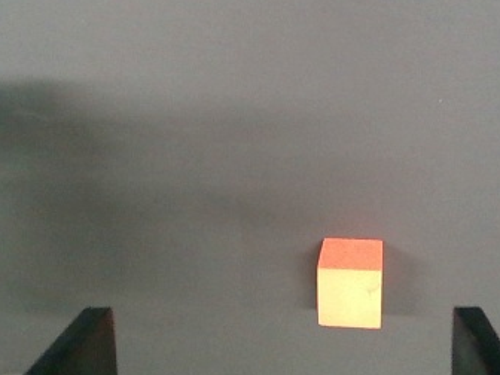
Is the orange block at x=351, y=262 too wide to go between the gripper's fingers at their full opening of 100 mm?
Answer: no
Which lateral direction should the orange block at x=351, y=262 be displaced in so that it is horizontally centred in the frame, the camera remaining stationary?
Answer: left
